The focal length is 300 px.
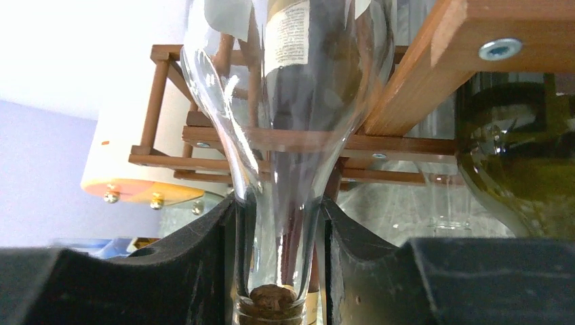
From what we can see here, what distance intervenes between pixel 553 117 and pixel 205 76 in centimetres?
11.5

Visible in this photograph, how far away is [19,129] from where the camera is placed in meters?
0.777

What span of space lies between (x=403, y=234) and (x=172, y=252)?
0.280m

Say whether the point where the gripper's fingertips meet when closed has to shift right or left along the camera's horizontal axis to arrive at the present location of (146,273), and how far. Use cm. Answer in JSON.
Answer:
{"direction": "left", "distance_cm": 1.8}

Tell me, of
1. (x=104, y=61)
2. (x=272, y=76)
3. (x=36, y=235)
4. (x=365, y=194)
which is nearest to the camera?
(x=272, y=76)

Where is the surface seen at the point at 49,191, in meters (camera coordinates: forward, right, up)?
(0.795, -0.666, -0.083)

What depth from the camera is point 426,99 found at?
0.359 feet

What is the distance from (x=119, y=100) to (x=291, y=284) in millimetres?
468

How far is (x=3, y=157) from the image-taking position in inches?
29.51

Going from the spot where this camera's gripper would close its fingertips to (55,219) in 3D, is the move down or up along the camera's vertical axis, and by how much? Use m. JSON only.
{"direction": "down", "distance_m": 0.141}

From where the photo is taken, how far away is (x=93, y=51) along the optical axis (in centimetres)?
52.5

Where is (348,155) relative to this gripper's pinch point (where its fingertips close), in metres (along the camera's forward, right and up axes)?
(0.021, 0.038, 0.022)

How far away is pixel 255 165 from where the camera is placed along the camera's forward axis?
4.23 inches

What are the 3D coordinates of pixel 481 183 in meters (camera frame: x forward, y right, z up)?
(0.117, 0.076, -0.009)

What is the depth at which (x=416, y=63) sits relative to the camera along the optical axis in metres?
0.086

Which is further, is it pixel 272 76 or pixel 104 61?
pixel 104 61

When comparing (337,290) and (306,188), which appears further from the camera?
(306,188)

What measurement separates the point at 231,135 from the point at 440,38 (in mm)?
70

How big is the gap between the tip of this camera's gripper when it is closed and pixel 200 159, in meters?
0.156

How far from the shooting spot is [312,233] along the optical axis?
122 mm

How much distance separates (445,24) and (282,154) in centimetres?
6.2

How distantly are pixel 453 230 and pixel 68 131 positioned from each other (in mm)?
999

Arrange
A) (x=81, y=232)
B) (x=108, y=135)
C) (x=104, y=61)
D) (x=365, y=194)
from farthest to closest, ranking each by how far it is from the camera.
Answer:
(x=81, y=232)
(x=104, y=61)
(x=108, y=135)
(x=365, y=194)

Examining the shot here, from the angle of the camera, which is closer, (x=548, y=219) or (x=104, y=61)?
(x=548, y=219)

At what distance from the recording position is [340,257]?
7.2 cm

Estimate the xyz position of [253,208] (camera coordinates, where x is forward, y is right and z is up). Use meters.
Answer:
(0.114, -0.015, -0.018)

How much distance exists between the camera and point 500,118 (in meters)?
0.106
